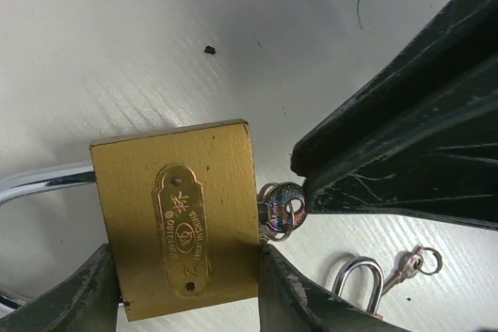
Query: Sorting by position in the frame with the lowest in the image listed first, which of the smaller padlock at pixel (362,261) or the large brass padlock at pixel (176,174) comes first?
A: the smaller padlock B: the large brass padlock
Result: A
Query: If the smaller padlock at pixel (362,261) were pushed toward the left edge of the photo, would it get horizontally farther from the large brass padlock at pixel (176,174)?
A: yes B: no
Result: B
